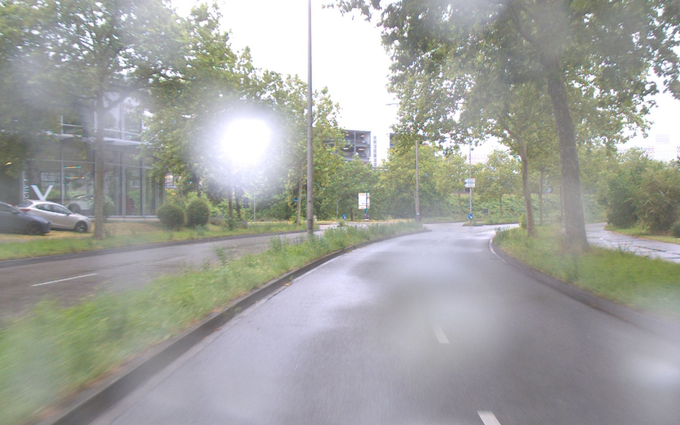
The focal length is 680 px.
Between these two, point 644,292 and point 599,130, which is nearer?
point 644,292

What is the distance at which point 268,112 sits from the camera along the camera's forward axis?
39.9 meters

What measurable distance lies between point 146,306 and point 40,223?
1095 inches

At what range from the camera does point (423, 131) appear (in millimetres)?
38056

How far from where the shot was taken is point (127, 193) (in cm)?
4835

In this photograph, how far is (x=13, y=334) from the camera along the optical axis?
6.57m

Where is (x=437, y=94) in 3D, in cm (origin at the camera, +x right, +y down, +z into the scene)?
(505, -583, 3511)

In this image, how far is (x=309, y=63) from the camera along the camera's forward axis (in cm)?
2471

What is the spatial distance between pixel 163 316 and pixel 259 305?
3.47 m

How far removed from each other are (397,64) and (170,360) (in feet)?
54.8

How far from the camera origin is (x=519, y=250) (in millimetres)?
23442

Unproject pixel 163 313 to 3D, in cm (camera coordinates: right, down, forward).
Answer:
(-206, 113, 804)

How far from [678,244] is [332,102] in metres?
32.6

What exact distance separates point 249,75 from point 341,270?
27543 millimetres

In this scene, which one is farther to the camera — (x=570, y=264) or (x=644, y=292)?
(x=570, y=264)

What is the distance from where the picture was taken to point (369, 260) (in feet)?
72.6

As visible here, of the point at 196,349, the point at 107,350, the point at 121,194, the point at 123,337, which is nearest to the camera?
the point at 107,350

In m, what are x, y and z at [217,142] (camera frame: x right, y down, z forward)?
(-8.03, -4.40, 45.27)

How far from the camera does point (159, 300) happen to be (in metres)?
8.90

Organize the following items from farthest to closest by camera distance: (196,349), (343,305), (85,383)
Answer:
1. (343,305)
2. (196,349)
3. (85,383)

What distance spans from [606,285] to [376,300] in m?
4.49

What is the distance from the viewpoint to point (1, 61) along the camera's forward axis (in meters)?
24.5
